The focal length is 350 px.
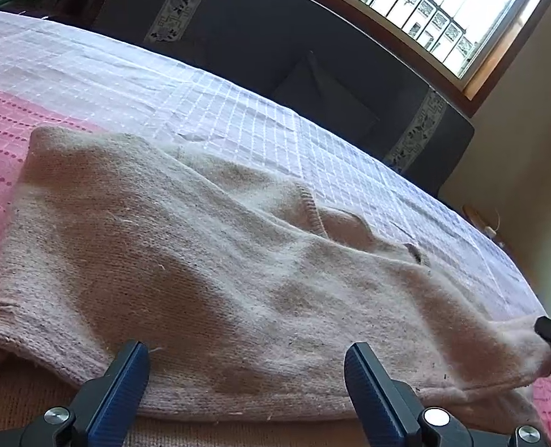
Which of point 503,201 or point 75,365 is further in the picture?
point 503,201

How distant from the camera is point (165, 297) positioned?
124mm

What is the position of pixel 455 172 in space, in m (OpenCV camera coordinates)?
(0.926, -0.278, 1.616)

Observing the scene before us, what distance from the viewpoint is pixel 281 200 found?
241mm

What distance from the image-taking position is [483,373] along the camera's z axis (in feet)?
0.654

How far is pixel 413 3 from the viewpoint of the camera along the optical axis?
1368mm

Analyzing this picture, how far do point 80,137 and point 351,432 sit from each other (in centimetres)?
19.5

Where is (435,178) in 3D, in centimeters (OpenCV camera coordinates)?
(69.2, -20.4, 139.1)

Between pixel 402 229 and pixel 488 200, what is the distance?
1687 millimetres

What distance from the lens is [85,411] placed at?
0.211ft

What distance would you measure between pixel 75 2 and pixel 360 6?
44.60 inches

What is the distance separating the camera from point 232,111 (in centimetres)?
38.1

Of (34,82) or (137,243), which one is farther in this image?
(34,82)

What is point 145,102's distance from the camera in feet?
0.970

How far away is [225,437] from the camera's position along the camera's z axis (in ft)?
0.361

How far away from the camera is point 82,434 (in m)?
0.057

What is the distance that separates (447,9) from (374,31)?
1.871 ft

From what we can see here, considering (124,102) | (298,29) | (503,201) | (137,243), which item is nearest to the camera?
(137,243)

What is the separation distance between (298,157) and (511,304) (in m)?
0.441

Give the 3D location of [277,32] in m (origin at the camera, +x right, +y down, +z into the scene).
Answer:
(0.019, -0.665, 1.082)

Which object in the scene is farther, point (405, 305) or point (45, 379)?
point (405, 305)

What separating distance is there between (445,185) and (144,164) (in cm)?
177.2

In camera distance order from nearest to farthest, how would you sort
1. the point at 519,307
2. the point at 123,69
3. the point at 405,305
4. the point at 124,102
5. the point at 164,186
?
the point at 164,186, the point at 405,305, the point at 124,102, the point at 123,69, the point at 519,307
